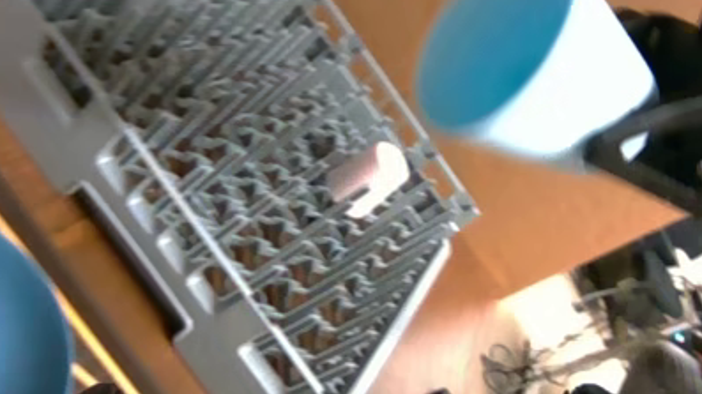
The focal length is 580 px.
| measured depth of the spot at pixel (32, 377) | 0.37 m |
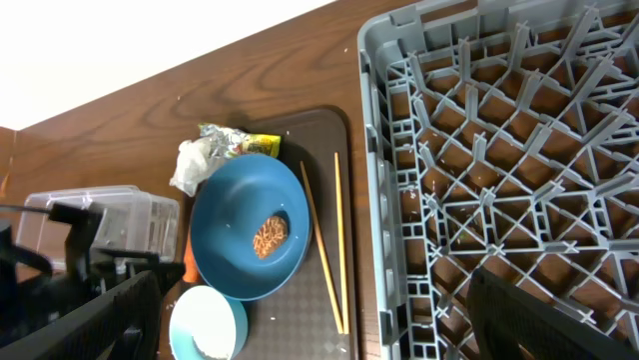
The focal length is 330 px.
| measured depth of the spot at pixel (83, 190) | 0.56 m |
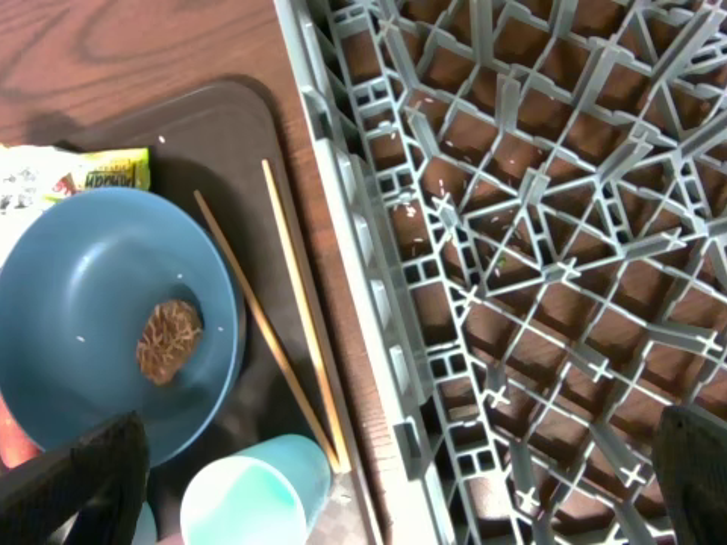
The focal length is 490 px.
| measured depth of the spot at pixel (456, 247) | 0.33 m |
